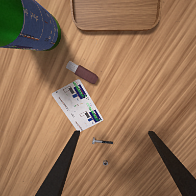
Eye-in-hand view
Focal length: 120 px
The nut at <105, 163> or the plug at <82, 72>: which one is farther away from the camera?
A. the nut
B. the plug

A.

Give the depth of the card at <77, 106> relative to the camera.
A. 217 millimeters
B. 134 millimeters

A.

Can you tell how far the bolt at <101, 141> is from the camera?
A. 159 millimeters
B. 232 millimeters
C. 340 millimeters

B.

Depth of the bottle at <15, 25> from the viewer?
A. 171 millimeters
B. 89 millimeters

B.

